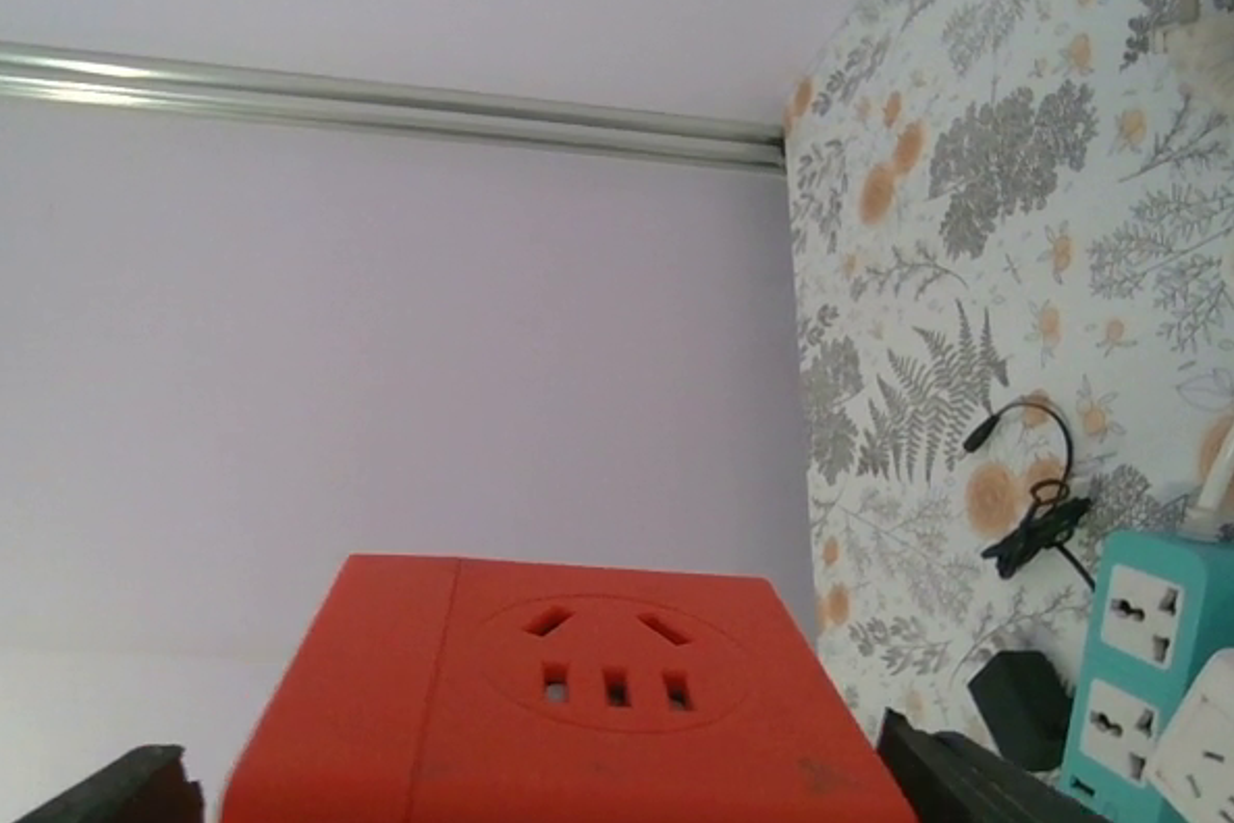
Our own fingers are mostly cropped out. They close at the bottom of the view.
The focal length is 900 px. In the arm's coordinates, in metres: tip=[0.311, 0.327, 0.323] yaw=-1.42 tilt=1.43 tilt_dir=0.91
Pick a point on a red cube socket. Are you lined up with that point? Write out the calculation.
Red cube socket: pixel (559, 776)
Where the gripper would land, going straight down: right of the image
Gap right in the image ~ 0.018 m, after correcting for the viewing angle (in raw pixels, the point is left of the landing spot)
Gap up in the image ~ 0.001 m
Image right, in the arm's axes = (cos(yaw), sin(yaw)) = (cos(-1.42), sin(-1.42)) = (0.150, -0.989)
Image up, in the arm's axes = (-sin(yaw), cos(yaw)) = (0.989, 0.150)
Move = gap right * image right + gap up * image up = 0.018 * (0.150, -0.989) + 0.001 * (0.989, 0.150) = (0.004, -0.018) m
Target = tip + move = (0.311, 0.327) + (0.004, -0.018) = (0.315, 0.309) m
Length of the move = sqrt(0.004**2 + (-0.018)**2) = 0.018 m
Lined up (within 0.02 m)? 0.018 < 0.02, so yes
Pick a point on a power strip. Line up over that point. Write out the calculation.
Power strip: pixel (1183, 591)
Where the gripper would land, going straight down: right of the image
Gap right in the image ~ -0.183 m
Gap up in the image ~ 0.074 m
Image right, in the arm's axes = (cos(yaw), sin(yaw)) = (cos(-1.42), sin(-1.42)) = (0.150, -0.989)
Image up, in the arm's axes = (-sin(yaw), cos(yaw)) = (0.989, 0.150)
Move = gap right * image right + gap up * image up = -0.183 * (0.150, -0.989) + 0.074 * (0.989, 0.150) = (0.046, 0.192) m
Target = tip + move = (0.311, 0.327) + (0.046, 0.192) = (0.357, 0.519) m
Length of the move = sqrt(0.046**2 + 0.192**2) = 0.197 m
Already lined up (within 0.02 m)? 0.197 >= 0.02, so no
